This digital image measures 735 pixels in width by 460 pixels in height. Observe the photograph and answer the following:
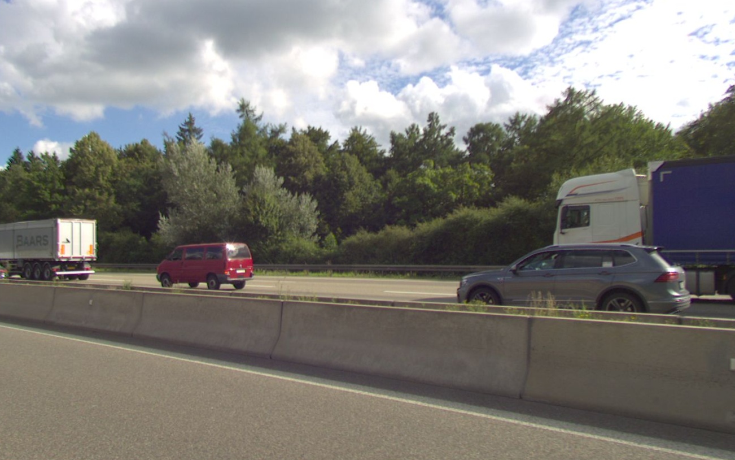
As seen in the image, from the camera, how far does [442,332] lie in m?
6.50

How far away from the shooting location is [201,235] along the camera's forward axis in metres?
51.9

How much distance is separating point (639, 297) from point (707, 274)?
1154 millimetres

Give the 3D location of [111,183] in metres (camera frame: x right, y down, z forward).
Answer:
(-35.48, -6.24, 74.68)

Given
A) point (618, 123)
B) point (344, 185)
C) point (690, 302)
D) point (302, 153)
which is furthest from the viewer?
point (302, 153)

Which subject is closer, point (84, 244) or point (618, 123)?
point (84, 244)

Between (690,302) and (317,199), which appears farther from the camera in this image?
(317,199)

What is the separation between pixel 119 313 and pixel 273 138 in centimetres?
6038

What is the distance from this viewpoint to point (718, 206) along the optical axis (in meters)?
17.0

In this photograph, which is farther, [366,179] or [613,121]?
[366,179]

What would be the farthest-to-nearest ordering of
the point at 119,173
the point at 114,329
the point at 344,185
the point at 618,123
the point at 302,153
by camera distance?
the point at 119,173
the point at 302,153
the point at 344,185
the point at 618,123
the point at 114,329

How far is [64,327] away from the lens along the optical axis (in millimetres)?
11001

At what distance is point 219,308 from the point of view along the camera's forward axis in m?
8.74

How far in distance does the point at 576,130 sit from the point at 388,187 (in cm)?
2024

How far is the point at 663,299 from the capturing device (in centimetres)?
1132

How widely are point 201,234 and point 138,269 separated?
6584mm

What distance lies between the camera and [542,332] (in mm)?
5958

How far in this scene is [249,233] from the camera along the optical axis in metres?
48.5

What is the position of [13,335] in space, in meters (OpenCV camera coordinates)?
(-6.88, 1.99, 10.15)

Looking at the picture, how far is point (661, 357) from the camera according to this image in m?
5.35

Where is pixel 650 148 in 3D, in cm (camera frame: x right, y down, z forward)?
(2550, -714, 5521)

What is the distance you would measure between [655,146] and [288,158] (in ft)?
117

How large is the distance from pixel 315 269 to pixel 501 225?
12081 millimetres
